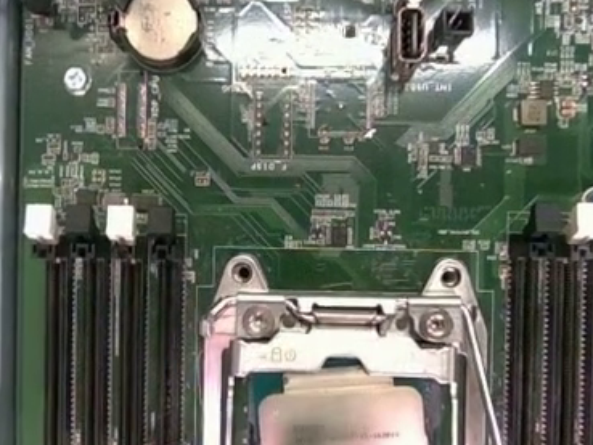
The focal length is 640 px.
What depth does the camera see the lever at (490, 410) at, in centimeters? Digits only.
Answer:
16.8
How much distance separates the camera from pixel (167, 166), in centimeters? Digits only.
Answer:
17.4
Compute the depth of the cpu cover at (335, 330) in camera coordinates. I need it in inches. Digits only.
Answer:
6.5
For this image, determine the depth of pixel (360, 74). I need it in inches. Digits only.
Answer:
6.9
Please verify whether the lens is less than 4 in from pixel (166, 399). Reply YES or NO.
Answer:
NO
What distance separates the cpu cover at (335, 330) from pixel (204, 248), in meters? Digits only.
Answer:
0.041
